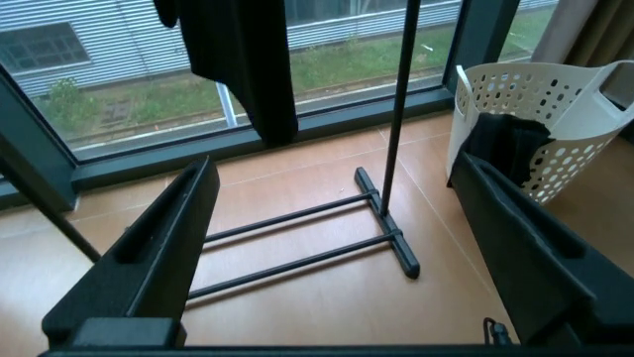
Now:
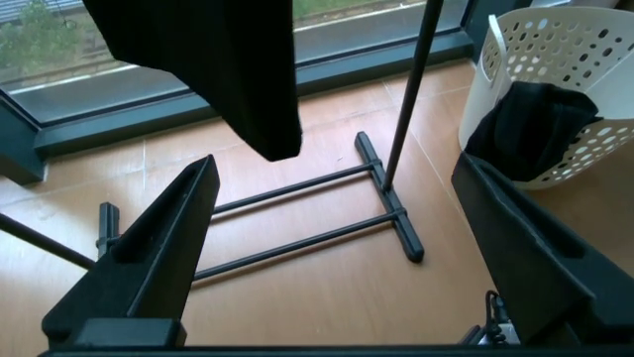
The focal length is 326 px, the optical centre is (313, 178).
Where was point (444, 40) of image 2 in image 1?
[429, 95]
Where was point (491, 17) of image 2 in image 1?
[458, 67]
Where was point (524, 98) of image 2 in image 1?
[490, 124]
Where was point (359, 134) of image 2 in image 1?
[358, 169]
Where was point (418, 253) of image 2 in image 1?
[414, 268]
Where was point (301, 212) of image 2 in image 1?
[306, 235]
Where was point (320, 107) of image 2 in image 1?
[323, 149]
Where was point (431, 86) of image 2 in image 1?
[420, 132]
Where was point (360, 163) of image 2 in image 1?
[359, 193]
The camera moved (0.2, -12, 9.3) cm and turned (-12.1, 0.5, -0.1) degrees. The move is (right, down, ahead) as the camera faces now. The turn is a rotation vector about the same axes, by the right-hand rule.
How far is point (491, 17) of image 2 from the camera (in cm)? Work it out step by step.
In image 1: (458, 67)
Lens distortion: small
Without the rotation = (458, 67) rotated by (12.1, -0.5, 0.1) degrees = (470, -16)
Disparity in y = -16 − 17 = -33 px
Pixels from centre = -16 − 178 = -194 px
Depth = (focal length × move down − pixels from centre × move ahead) ÷ disparity = (326 × (-12) − (-194) × 9.3) ÷ (-33) = (-3912 − (-1804.2)) ÷ (-33) = -2107.8 ÷ (-33) = 63.9 cm
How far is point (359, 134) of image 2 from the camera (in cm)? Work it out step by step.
In image 1: (358, 169)
Lens distortion: small
Without the rotation = (358, 169) rotated by (12.1, -0.5, 0.1) degrees = (356, 99)
Disparity in y = 99 − 134 = -35 px
Pixels from centre = 99 − 178 = -79 px
Depth = (focal length × move down − pixels from centre × move ahead) ÷ disparity = (326 × (-12) − (-79) × 9.3) ÷ (-35) = (-3912 − (-734.7)) ÷ (-35) = -3177.3 ÷ (-35) = 90.8 cm
